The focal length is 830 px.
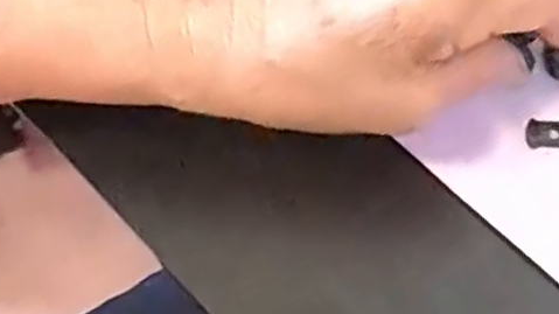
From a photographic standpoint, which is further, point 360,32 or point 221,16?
point 221,16

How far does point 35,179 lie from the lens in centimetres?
113.4

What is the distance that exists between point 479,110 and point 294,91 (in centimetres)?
8.8

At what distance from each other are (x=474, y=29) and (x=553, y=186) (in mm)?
87

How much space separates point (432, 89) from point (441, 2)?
0.111ft

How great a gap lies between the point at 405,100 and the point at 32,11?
12.2 centimetres

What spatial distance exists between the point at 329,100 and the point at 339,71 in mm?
13

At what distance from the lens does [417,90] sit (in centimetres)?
25.3

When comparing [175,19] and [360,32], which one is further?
[175,19]

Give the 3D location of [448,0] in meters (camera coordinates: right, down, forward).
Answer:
(0.048, -0.044, 0.230)

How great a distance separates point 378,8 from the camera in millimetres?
235

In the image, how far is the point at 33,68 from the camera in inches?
10.62

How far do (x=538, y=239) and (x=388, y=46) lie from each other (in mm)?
100

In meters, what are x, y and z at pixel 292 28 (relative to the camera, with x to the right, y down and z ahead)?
(0.004, -0.039, 0.248)

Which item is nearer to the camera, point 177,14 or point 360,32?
point 360,32

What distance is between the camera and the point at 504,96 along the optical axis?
1.027 feet

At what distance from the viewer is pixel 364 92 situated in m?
0.253

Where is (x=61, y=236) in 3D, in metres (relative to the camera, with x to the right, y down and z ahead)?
(-0.287, 0.103, 1.126)

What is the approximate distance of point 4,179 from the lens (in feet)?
3.743

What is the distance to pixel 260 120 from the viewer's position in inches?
10.74

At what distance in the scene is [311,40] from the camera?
0.245 metres
